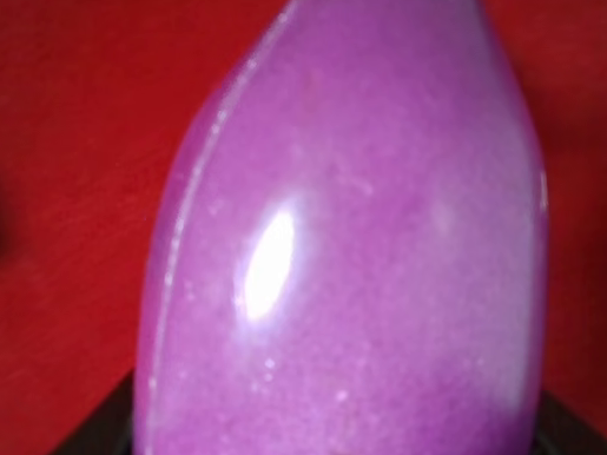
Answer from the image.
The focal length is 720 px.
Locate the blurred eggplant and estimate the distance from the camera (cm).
<344, 231>, 6.9 centimetres
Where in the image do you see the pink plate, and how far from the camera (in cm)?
Pink plate not found
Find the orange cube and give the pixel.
Not visible
